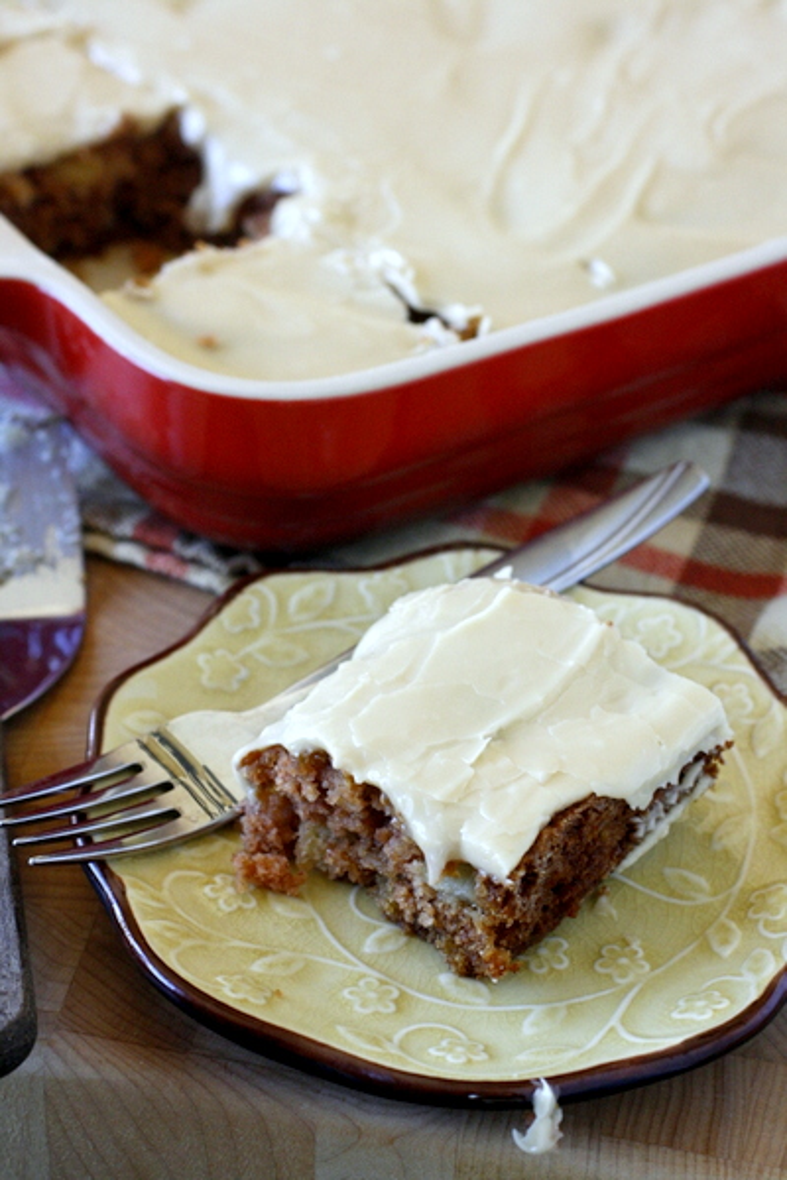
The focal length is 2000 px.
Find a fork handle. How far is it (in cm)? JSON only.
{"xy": [561, 551], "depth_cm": 43.6}
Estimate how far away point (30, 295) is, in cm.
45.7
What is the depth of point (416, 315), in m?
0.475
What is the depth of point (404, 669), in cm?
36.5
